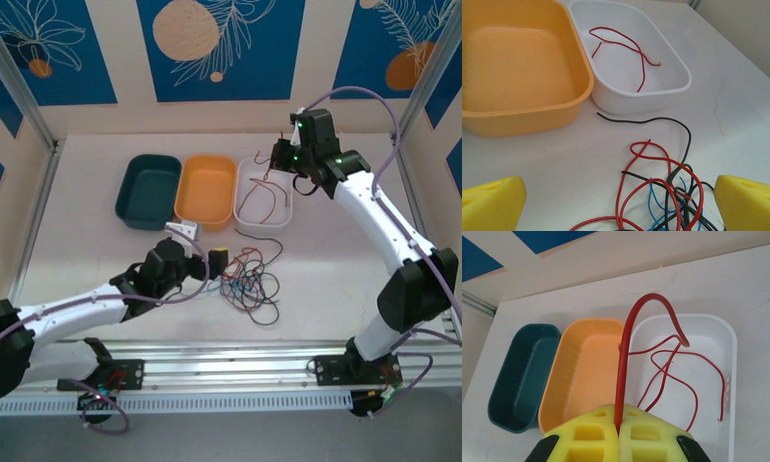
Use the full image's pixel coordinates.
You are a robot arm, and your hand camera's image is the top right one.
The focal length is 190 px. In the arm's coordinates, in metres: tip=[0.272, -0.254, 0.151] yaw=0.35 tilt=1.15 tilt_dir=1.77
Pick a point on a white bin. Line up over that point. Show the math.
White bin: at (674, 91)
Spot straight below the gripper: (580, 227)
Gap right in the image ≈ 0.102 m
Gap up in the image ≈ 0.161 m
Image right, in the arm's axes = (cos(yaw), sin(yaw)) = (cos(0.35), sin(0.35)) = (0.939, 0.343)
Image up, in the arm's axes = (-sin(yaw), cos(yaw)) = (-0.343, 0.939)
Move = gap right * image right + gap up * image up = 0.102 * (0.939, 0.343) + 0.161 * (-0.343, 0.939) = (0.041, 0.186) m
Goal = tip + move = (0.272, -0.254) + (0.041, 0.186) = (0.313, -0.068) m
Length of the move = sqrt(0.041^2 + 0.186^2) = 0.190 m
Lined up to begin with (within 0.02 m)? 0.190 >= 0.02, so no
